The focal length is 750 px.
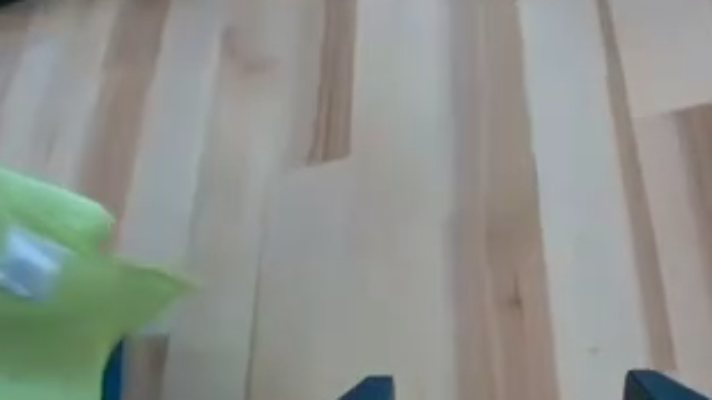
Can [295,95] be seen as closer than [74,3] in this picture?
Yes

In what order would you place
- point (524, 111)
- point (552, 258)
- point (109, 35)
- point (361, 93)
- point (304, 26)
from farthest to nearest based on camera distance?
1. point (109, 35)
2. point (304, 26)
3. point (361, 93)
4. point (524, 111)
5. point (552, 258)

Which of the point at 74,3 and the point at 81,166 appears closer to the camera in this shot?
the point at 81,166

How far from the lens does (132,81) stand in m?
0.476

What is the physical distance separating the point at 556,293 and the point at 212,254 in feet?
0.561

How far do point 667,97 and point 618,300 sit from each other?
0.100m

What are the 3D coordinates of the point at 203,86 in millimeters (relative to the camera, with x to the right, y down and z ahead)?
(-86, -64, 447)

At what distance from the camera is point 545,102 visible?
34.2 cm

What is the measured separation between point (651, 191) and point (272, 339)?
0.569 feet

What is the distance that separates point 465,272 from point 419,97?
4.17 inches

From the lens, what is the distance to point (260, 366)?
0.323 m

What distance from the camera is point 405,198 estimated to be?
343 mm

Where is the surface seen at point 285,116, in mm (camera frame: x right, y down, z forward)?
(-36, -43, 406)

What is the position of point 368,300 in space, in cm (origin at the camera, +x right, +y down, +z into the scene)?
(0.6, 4.3, 32.0)

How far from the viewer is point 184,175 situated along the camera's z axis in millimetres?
411

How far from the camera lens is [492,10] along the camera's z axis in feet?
1.279

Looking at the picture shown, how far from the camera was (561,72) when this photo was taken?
1.144 ft

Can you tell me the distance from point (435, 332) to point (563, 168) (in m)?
0.091

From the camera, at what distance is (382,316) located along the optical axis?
0.313 m

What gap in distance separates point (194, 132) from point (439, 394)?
219 millimetres

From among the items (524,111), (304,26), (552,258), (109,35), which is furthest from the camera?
(109,35)

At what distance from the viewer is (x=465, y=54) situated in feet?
1.246
